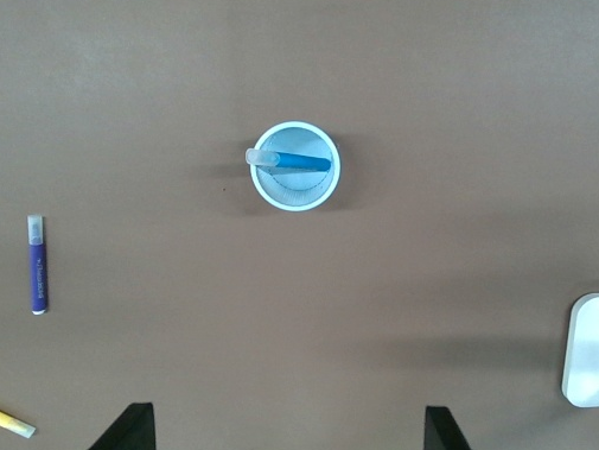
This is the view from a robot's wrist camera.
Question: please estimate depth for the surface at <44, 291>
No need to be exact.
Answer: Roughly 61 centimetres from the viewpoint.

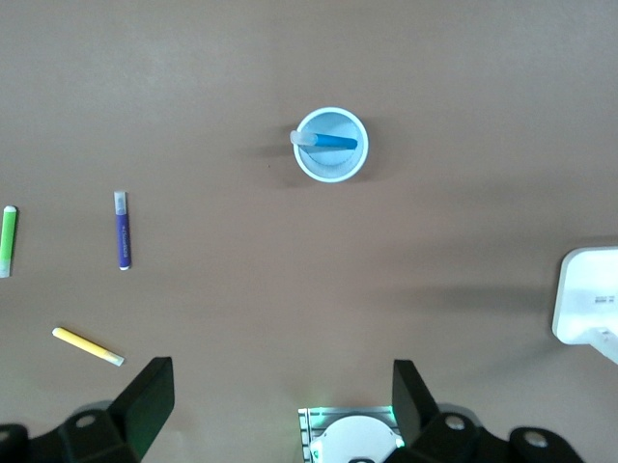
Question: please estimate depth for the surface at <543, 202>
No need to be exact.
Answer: Roughly 56 centimetres from the viewpoint.

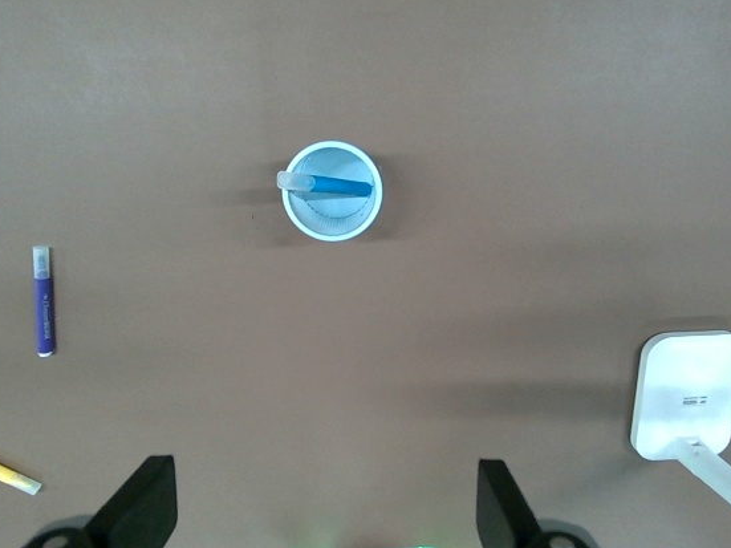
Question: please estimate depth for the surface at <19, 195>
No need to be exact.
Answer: Roughly 56 centimetres from the viewpoint.

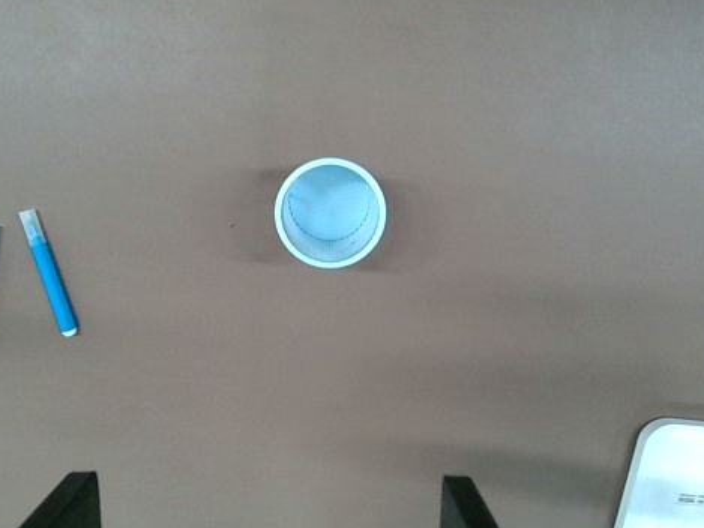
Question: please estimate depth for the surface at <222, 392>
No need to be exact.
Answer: Roughly 60 centimetres from the viewpoint.

